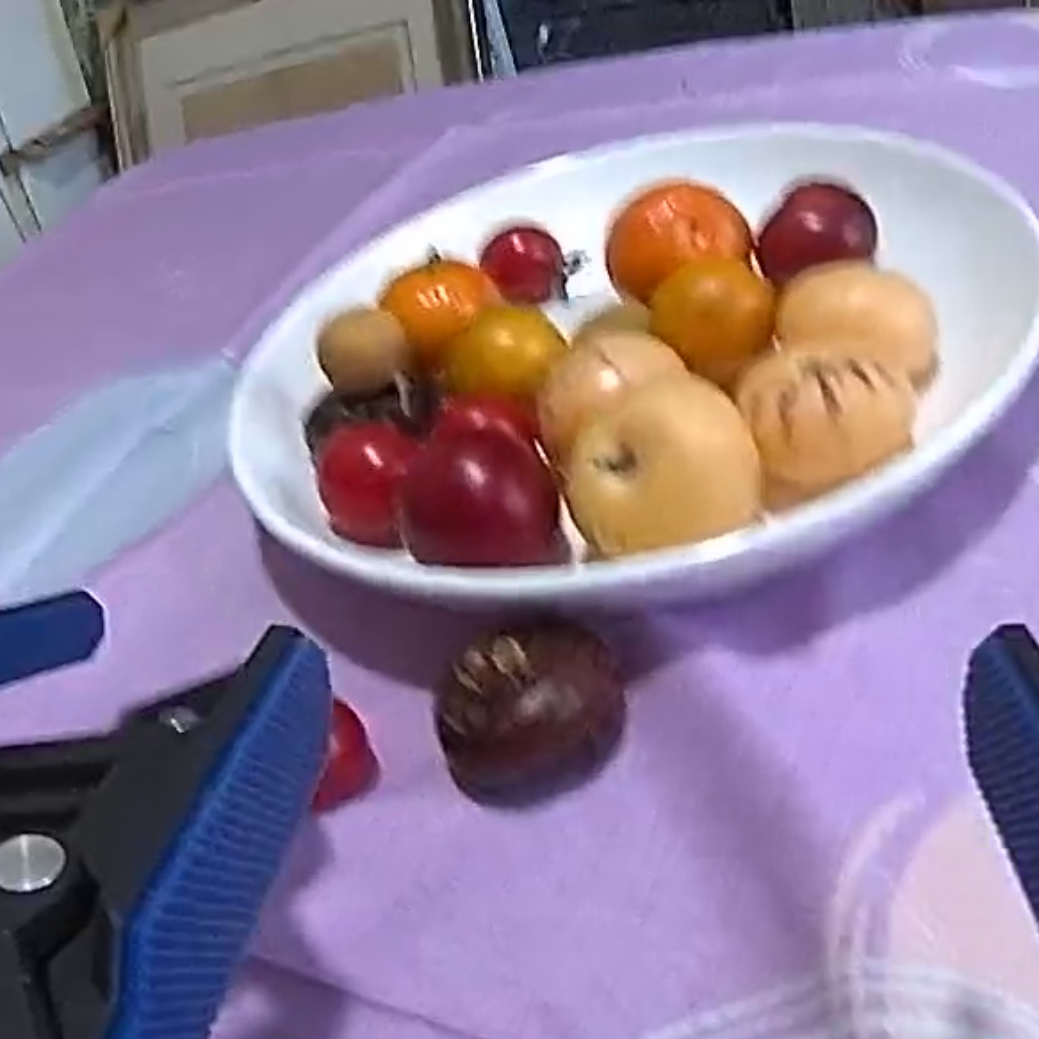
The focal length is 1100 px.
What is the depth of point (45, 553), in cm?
35.0
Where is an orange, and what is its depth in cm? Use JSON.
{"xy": [665, 229], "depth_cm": 34.0}
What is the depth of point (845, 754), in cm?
21.5
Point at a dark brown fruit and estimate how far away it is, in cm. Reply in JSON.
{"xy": [528, 710], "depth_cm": 21.9}
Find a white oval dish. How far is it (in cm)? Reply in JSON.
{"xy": [963, 236], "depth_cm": 34.3}
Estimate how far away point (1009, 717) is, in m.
0.098
